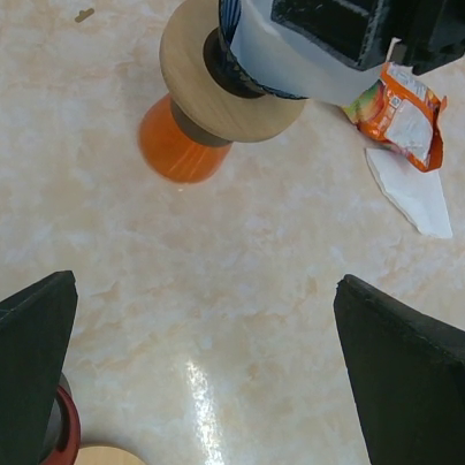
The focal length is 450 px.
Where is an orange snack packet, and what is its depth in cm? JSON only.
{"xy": [396, 113], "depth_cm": 54.5}
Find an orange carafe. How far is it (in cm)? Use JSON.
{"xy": [182, 159], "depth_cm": 40.9}
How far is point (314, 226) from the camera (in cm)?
49.8
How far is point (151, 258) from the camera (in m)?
0.420
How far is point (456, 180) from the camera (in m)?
0.605
